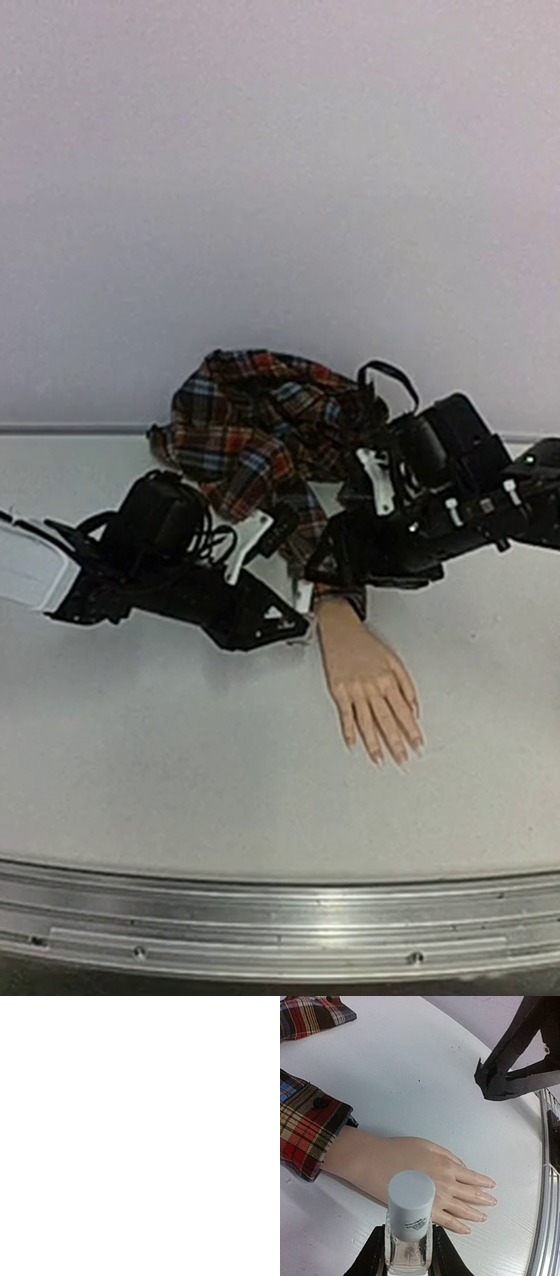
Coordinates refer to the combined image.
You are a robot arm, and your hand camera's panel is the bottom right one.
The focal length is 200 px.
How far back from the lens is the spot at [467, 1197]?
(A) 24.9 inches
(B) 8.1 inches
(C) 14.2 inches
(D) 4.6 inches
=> B
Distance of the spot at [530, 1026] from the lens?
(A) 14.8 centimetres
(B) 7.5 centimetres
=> B
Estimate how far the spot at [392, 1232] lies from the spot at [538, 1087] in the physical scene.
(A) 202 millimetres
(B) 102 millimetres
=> B
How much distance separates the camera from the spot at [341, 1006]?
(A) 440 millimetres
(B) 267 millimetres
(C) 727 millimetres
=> B
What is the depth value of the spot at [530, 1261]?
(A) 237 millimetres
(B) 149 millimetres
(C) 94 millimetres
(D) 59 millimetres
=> A
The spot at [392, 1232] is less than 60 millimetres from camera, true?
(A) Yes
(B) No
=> B
